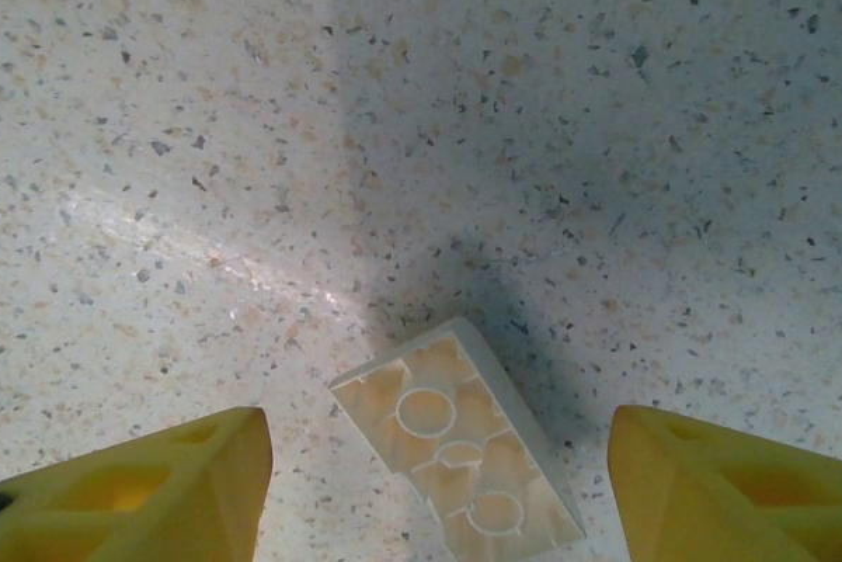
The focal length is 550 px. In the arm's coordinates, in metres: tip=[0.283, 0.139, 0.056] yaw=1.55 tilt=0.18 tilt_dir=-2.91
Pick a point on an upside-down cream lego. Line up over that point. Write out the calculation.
Upside-down cream lego: at (456, 457)
Spot straight below the gripper: (442, 360)
Gap right in the image ≈ 0.003 m
Gap up in the image ≈ -0.027 m
Image right, in the arm's axes = (cos(yaw), sin(yaw)) = (cos(1.55), sin(1.55)) = (0.021, 1.000)
Image up, in the arm's axes = (-sin(yaw), cos(yaw)) = (-1.000, 0.021)
Move = gap right * image right + gap up * image up = 0.003 * (0.021, 1.000) + (-0.027) * (-1.000, 0.021) = (0.027, 0.002) m
New position = tip + move = (0.283, 0.139) + (0.027, 0.002) = (0.310, 0.141) m
Length of the move = sqrt(0.027^2 + 0.002^2) = 0.027 m
Lined up before moving (within 0.02 m)? 0.027 >= 0.02, so no
